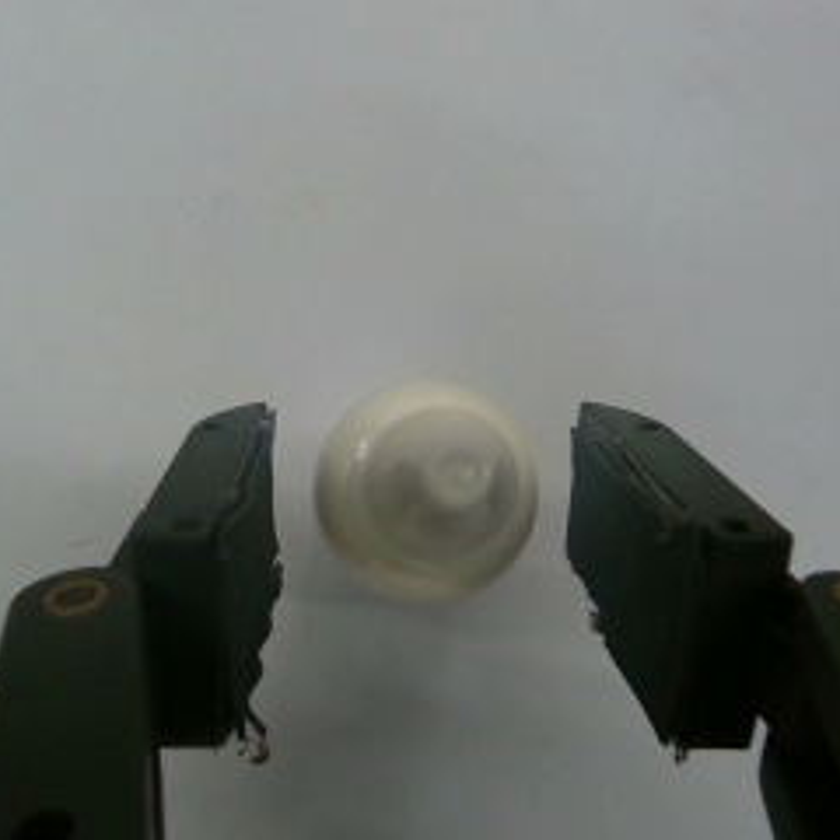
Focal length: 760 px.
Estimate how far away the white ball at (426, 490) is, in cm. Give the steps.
Real size ≈ 3.9 cm
Opposite edges: (316, 490), (533, 490)
Size in pixels = 533 - 316 = 217 px
Distance = focal length * real size / size in pixels = 760 * 3.9 / 217 = 13.7 cm
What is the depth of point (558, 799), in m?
0.144
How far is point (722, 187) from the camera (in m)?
0.158
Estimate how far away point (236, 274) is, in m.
0.157
